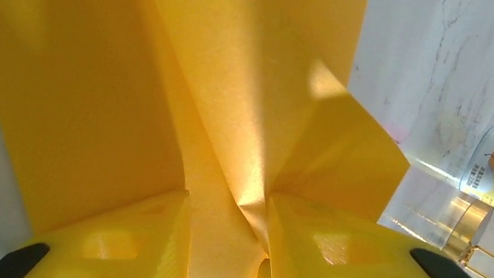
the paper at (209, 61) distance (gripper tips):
4 centimeters
